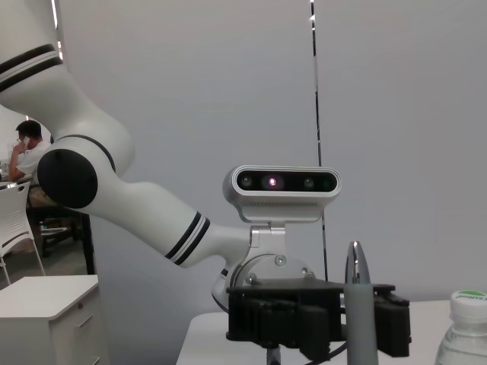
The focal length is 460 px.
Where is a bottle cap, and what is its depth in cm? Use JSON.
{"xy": [469, 303], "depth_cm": 37.6}
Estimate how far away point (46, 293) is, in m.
1.515
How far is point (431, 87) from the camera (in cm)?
75.8
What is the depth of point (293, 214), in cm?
43.0
